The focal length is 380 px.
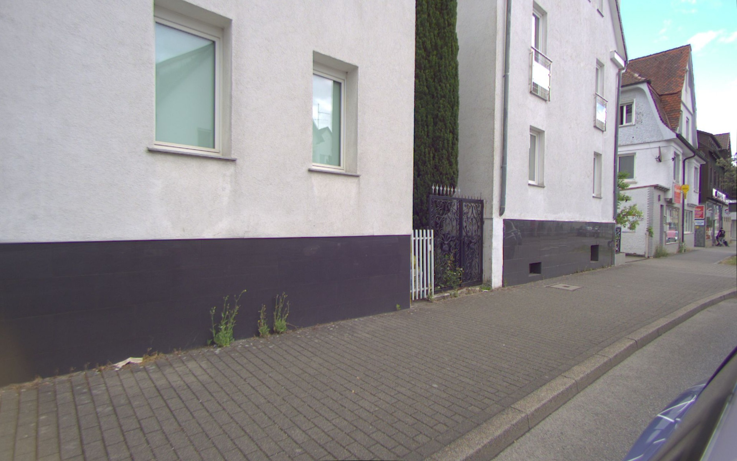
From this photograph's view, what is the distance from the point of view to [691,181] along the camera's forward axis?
24.9 m

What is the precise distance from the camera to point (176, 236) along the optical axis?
384 centimetres

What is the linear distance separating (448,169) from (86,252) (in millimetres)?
5948

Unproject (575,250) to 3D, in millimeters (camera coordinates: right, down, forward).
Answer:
(6183, 686, 11136)

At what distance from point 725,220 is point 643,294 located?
1680 inches

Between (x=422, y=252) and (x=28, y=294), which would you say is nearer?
(x=28, y=294)

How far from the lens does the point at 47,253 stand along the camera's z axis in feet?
10.3

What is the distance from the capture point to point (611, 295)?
7841 mm

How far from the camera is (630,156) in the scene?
21.6m

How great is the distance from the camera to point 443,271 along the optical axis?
764cm

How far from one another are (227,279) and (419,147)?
15.3 feet

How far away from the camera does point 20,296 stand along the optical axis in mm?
3021

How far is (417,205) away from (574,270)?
644cm

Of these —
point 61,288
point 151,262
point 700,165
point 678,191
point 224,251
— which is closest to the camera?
point 61,288

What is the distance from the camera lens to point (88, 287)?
3357 millimetres

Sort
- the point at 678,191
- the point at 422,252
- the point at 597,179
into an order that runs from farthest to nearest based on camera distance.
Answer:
the point at 678,191, the point at 597,179, the point at 422,252

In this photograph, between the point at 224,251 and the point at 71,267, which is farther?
the point at 224,251

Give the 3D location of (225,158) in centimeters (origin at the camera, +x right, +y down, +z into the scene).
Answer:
(-151, -71, 417)

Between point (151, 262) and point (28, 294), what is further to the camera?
point (151, 262)

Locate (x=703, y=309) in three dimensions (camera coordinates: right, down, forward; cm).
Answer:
(640, 150, 718)

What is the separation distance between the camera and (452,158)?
24.6ft

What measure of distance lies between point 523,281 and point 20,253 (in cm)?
888

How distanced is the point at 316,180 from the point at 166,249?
1974 millimetres
